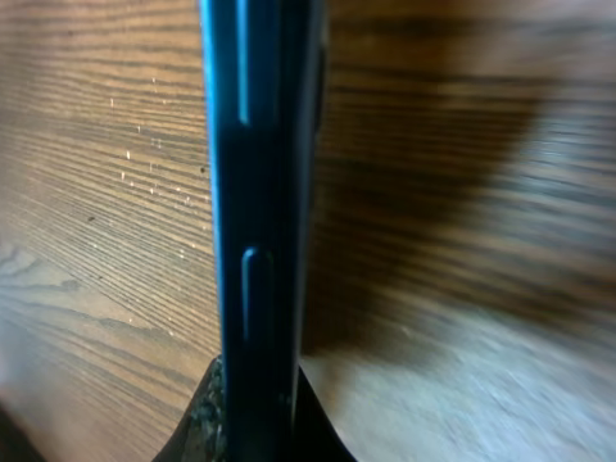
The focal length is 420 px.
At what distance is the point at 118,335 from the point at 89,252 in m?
0.047

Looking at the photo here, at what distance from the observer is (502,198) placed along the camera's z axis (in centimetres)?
9.8

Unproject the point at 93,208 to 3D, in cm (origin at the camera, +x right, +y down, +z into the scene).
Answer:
(-10.7, -1.1, 19.8)

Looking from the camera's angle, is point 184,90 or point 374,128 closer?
point 374,128

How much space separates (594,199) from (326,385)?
0.303ft

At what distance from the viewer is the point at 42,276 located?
0.255 meters

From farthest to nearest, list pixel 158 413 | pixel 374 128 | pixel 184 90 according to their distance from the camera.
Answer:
pixel 158 413, pixel 184 90, pixel 374 128

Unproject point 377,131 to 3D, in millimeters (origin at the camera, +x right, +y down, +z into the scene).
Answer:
(18, -26, 109)

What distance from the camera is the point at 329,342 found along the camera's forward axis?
134mm

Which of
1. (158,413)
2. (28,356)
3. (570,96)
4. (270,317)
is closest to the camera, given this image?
(270,317)

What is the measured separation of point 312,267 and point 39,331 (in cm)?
25.6

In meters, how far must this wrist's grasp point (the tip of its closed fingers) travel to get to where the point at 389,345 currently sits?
0.043

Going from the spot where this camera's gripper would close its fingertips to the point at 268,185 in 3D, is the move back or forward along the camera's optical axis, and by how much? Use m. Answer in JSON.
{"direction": "back", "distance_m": 0.040}

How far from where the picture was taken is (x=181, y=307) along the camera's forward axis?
17.5 centimetres

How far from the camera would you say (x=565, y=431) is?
0.102 meters

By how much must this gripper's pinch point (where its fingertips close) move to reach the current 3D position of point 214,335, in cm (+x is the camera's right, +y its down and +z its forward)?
(-2.9, 0.8, 7.1)

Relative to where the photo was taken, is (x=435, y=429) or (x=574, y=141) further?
(x=435, y=429)

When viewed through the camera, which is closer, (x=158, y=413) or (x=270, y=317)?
(x=270, y=317)

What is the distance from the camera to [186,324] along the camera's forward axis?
0.574 ft

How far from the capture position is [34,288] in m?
0.270

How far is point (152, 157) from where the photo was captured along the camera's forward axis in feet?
0.529

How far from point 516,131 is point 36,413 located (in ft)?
1.334

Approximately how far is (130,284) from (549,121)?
177mm

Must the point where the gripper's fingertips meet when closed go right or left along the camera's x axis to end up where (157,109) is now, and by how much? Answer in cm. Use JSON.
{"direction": "left", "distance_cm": 4.8}

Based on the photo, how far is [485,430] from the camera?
0.113 metres

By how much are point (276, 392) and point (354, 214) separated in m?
0.064

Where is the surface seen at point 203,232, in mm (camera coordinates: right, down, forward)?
(-40, 1, 155)
